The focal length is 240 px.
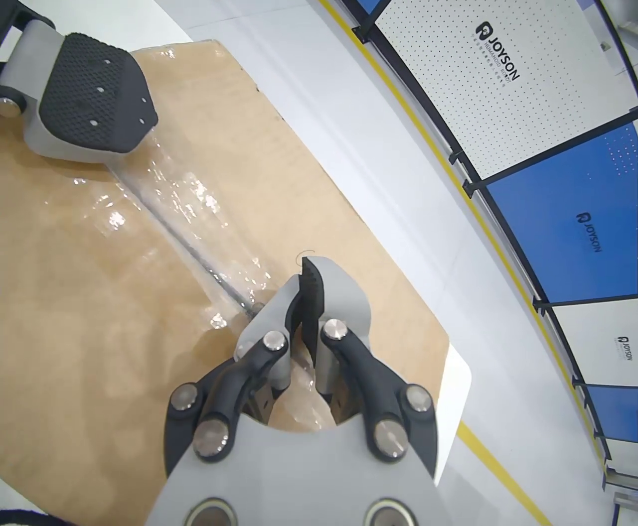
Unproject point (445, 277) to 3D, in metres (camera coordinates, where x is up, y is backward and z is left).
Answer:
(-0.117, -1.591, -0.906)

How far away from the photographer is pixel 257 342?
8.2 centimetres

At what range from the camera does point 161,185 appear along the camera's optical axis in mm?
119

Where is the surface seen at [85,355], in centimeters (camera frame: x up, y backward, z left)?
(-3.9, -9.3, 9.1)

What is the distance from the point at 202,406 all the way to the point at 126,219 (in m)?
0.092

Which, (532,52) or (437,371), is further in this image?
(532,52)

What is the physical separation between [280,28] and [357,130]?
74.8cm

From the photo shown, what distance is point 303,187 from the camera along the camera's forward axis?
170 millimetres

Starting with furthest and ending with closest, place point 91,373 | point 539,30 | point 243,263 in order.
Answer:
1. point 539,30
2. point 243,263
3. point 91,373

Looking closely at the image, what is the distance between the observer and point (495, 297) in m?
1.878

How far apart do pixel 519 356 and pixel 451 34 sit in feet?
8.105

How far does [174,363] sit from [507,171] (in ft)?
8.008

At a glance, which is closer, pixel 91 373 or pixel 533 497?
pixel 91 373

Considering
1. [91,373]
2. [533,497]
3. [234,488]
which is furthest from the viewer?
[533,497]

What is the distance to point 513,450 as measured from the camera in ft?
5.269

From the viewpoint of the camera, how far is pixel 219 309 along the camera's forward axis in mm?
122

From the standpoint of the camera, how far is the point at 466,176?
202.6 cm

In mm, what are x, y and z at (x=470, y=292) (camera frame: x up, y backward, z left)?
(-235, -1711, -1169)

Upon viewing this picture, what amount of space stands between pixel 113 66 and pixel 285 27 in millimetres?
1827

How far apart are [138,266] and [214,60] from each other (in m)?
0.150

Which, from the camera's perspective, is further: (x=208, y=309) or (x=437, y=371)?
(x=437, y=371)

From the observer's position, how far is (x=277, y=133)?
0.171 metres

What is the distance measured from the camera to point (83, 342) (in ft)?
0.307
